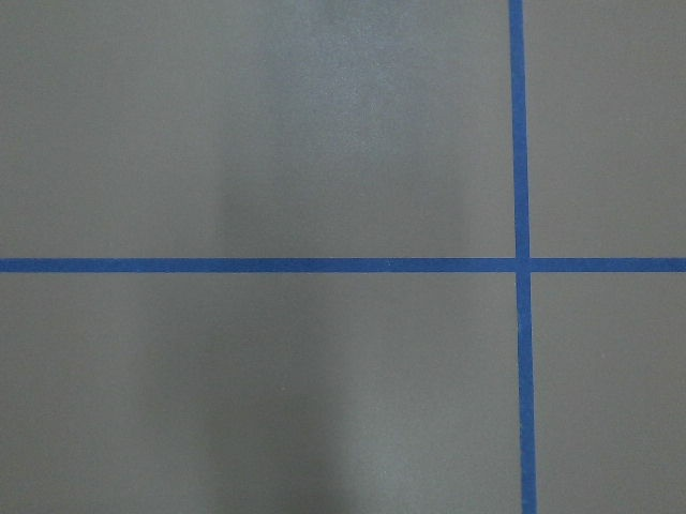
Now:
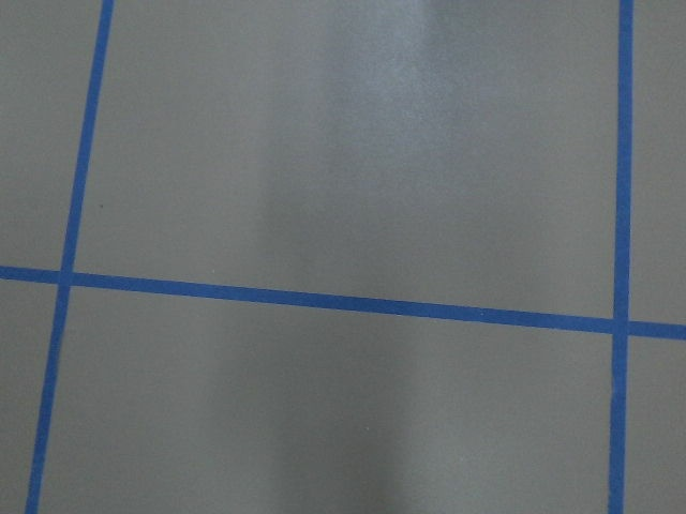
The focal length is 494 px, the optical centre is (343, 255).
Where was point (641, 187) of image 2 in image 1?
[536, 127]
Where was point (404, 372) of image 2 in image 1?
[317, 327]
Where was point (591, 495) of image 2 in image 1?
[504, 429]
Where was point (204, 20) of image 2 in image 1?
out of view
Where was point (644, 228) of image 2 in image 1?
[541, 167]
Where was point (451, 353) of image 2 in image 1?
[363, 305]
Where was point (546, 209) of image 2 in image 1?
[446, 155]
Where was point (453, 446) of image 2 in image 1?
[370, 395]
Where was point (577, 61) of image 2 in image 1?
[468, 5]
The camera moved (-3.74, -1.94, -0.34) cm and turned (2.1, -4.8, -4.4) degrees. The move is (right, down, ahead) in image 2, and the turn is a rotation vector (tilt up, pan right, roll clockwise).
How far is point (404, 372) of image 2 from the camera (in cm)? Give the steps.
Match in image 1: (317, 327)
Lens distortion: small
Corrected for the turn = (317, 327) rotated by (-2.1, 4.8, 4.4) degrees = (352, 345)
Parallax in x = 352 - 404 = -52 px
Pixels from centre = 352 - 343 = 9 px
Depth = (focal length · move right - pixels from centre · move ahead) / parallax = (494 · (-3.74) - 9 · (-0.34)) / (-52) = (-1847.56 - (-3.06)) / (-52) = -1844.5 / (-52) = 35.5 cm
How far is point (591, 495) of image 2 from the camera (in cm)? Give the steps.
Match in image 1: (504, 429)
Lens distortion: small
Corrected for the turn = (504, 429) rotated by (-2.1, 4.8, 4.4) degrees = (538, 469)
Parallax in x = 538 - 591 = -53 px
Pixels from centre = 538 - 343 = 195 px
Depth = (focal length · move right - pixels from centre · move ahead) / parallax = (494 · (-3.74) - 195 · (-0.34)) / (-53) = (-1847.56 - (-66.3)) / (-53) = -1781.26 / (-53) = 33.6 cm
